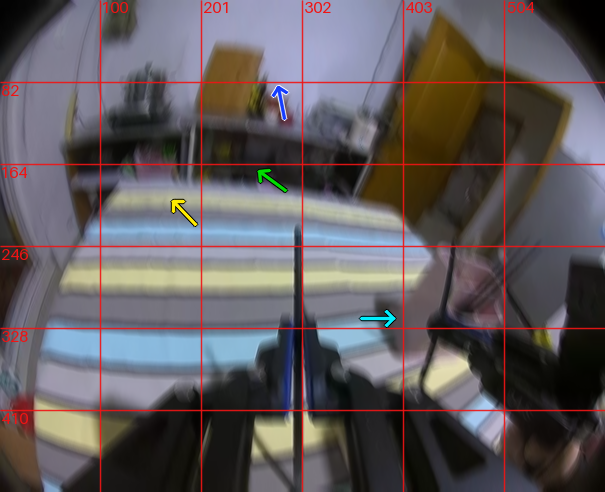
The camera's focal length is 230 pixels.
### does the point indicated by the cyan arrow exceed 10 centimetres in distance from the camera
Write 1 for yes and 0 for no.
1

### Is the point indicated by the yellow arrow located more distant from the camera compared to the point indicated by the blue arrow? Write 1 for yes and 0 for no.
0

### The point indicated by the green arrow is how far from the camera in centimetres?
142.0 centimetres

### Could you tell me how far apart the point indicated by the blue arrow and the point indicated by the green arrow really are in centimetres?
59.2 centimetres

